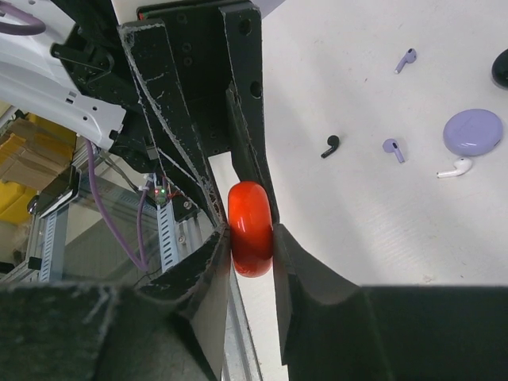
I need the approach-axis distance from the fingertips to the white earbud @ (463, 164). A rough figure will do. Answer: Looks like 133mm.
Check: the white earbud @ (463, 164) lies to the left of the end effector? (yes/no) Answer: no
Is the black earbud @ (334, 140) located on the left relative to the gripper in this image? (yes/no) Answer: no
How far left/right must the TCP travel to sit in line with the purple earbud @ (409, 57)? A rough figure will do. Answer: Best guess: 194mm right.
